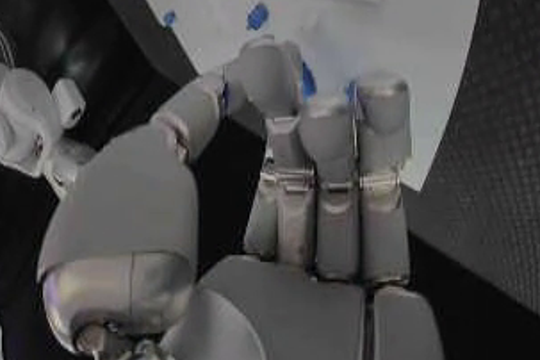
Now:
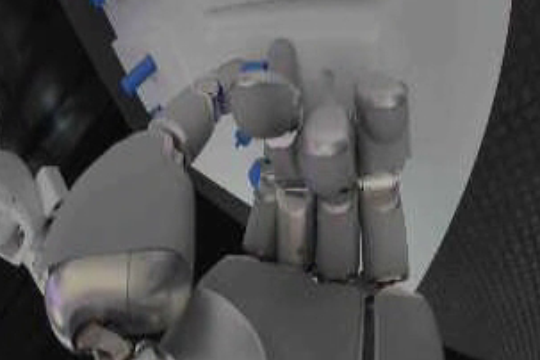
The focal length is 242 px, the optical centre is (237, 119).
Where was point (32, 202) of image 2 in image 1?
[51, 111]
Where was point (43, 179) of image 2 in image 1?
[60, 90]
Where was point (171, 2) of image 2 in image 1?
out of view
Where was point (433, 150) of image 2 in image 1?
[436, 8]
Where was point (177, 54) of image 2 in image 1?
out of view
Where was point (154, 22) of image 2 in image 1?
out of view
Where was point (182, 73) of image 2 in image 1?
out of view
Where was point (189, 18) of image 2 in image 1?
out of view
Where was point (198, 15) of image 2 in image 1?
out of view
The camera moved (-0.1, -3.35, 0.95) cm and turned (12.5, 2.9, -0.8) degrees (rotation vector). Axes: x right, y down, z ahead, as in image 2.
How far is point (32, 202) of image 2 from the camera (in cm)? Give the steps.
Match in image 1: (51, 111)
Lens distortion: too large to triangulate
Depth by eye ≈ 19.9 cm
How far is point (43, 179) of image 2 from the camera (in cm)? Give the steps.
Match in image 1: (60, 90)
Lens distortion: too large to triangulate
Depth by eye ≈ 21.6 cm
